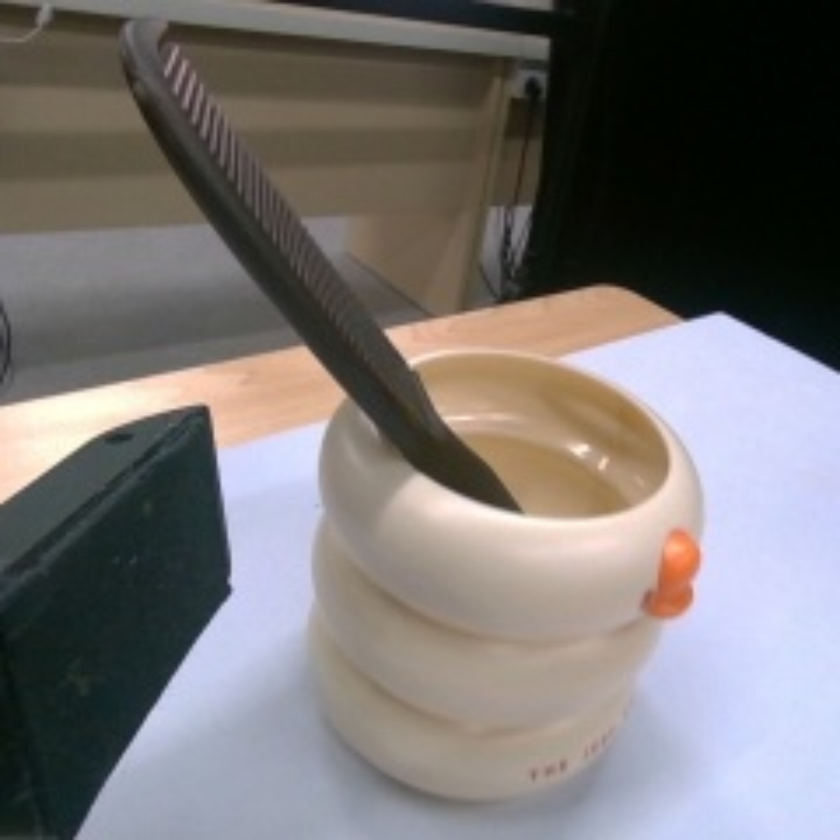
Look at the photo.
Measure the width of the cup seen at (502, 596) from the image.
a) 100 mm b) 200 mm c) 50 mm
a)
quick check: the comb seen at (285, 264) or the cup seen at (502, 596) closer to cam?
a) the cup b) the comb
b)
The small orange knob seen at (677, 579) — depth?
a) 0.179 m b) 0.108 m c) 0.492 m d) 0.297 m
a)
